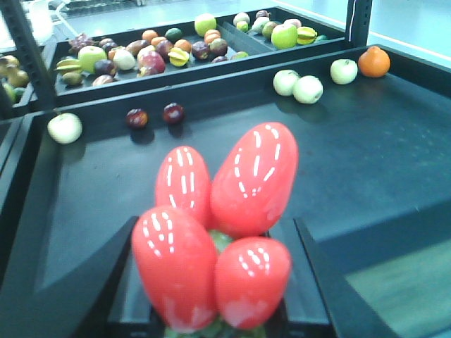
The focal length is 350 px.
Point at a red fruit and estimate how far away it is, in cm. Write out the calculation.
Pixel: (252, 183)
Endpoints: (224, 162), (288, 198)
Apparent span = sqrt((288 - 224)^2 + (198 - 162)^2) = 73 px
True span: about 2.6 cm
Depth = focal length * true span / apparent span = 350 * 2.6 / 73 = 12.5 cm
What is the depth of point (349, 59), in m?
1.212
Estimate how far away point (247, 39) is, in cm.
155.4
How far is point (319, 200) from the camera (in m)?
0.688
